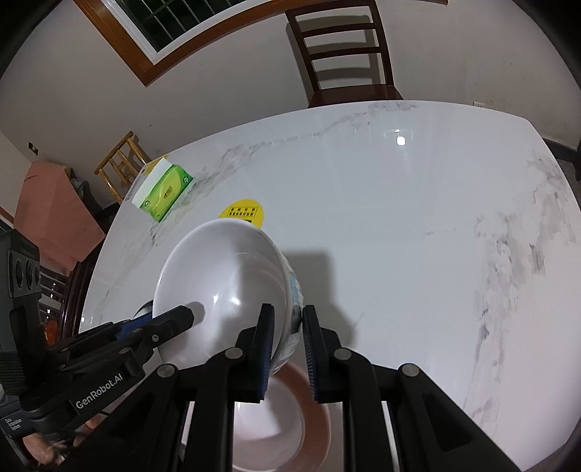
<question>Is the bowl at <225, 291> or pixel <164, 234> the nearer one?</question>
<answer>The bowl at <225, 291>.</answer>
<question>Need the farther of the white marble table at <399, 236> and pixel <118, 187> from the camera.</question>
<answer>Pixel <118, 187>.</answer>
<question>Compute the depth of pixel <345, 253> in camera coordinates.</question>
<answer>Roughly 10.7 inches.</answer>
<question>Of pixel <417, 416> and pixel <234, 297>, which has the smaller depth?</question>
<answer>Pixel <417, 416>.</answer>
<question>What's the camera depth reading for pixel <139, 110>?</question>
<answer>Roughly 37.4 inches.</answer>
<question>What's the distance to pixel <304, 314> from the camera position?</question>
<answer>Roughly 4.3 inches.</answer>
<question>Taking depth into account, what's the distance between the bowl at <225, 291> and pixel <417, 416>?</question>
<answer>Roughly 6.3 inches.</answer>
